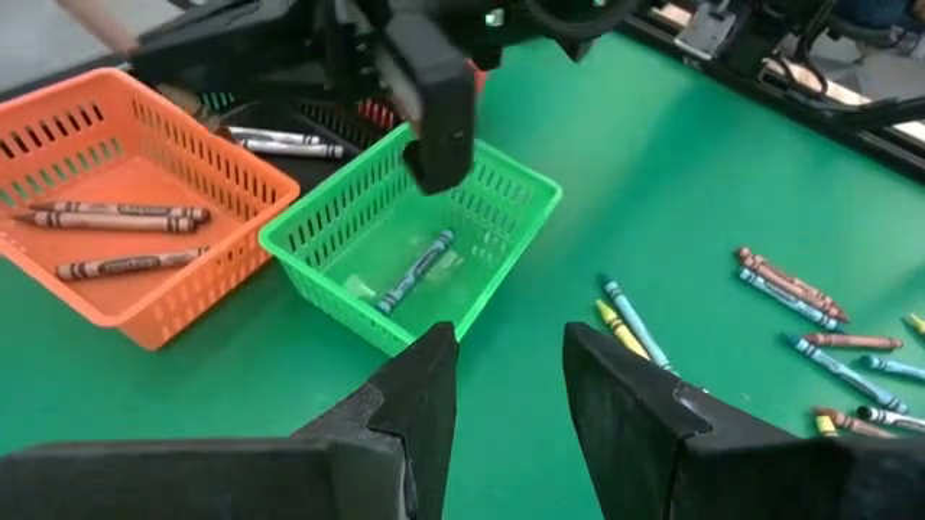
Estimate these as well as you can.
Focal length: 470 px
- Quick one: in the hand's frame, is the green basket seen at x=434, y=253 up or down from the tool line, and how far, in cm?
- Down: 4.5 cm
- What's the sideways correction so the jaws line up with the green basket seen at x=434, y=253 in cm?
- Left: 3.2 cm
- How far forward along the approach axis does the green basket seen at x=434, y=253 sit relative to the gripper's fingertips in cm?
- Roughly 19.8 cm
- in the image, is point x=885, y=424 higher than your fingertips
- No
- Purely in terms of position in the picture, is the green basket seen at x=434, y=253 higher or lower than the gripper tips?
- Higher
